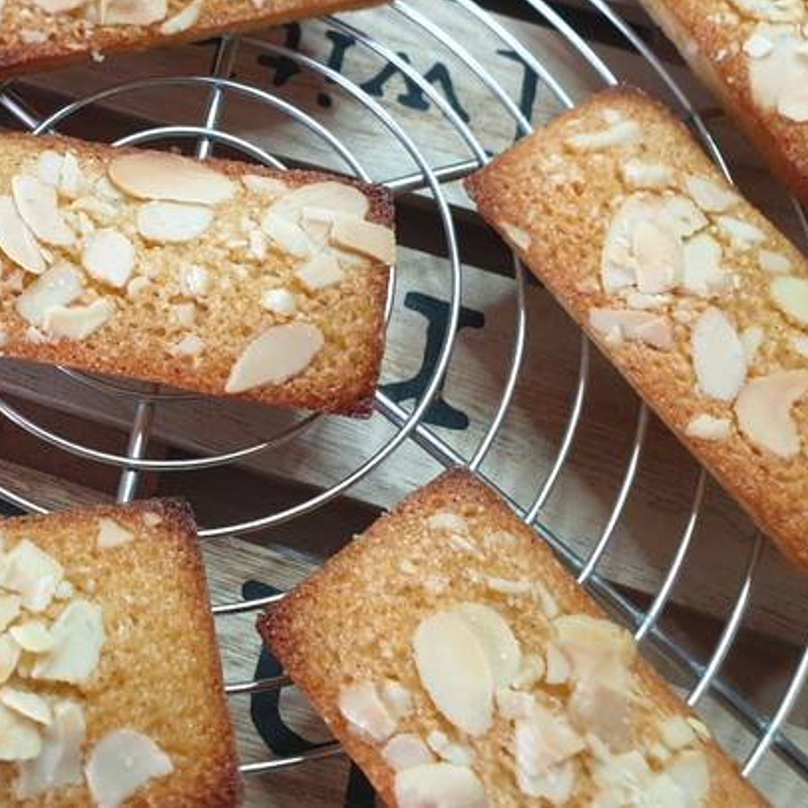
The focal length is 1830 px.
Query: what depth is the almond flake topping seen at (x=275, y=357) at
Result: 282 mm.
Query: how far apart the almond flake topping seen at (x=275, y=357) and the toasted almond slice seen at (x=170, y=178)
Result: 33 mm.
Query: Roughly how far is the small loaf-shaped cake seen at (x=120, y=263) from the spot at (x=255, y=211) in the actual scene?
Result: 24 mm.
Query: Calculate the distance from the spot at (x=404, y=152) to the spot at (x=560, y=194).
Result: 33 mm.
Query: Where along the depth axis is the small loaf-shaped cake seen at (x=120, y=263), counting from the camera?
Result: 283 mm.
